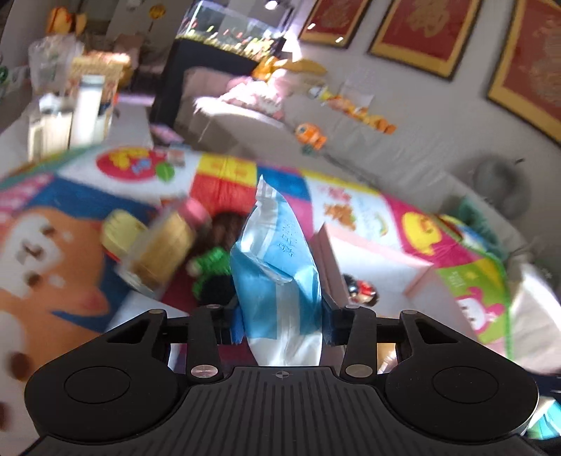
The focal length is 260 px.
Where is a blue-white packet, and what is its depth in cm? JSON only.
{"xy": [275, 276], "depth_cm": 11.2}
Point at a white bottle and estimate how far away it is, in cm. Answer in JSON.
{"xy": [90, 91], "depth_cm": 38.2}
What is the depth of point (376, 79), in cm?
143.3
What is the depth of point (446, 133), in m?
1.123
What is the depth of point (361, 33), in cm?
145.4
